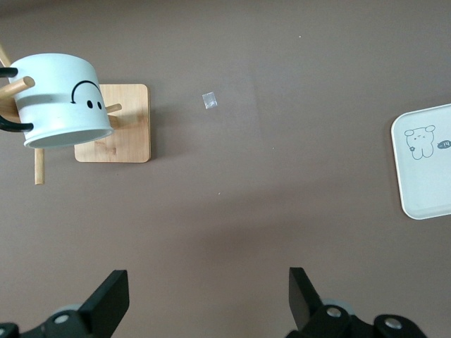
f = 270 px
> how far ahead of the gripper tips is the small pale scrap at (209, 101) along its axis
41.2 centimeters
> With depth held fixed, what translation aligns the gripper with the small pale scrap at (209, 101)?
left 2.8 centimeters, up 17.2 centimeters
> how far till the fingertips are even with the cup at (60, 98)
13.4 centimeters
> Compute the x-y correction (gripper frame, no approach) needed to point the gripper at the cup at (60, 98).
left 16.8 centimeters, up 12.8 centimeters
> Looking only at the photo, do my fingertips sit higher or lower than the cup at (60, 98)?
lower
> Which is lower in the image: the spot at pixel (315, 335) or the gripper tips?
the spot at pixel (315, 335)
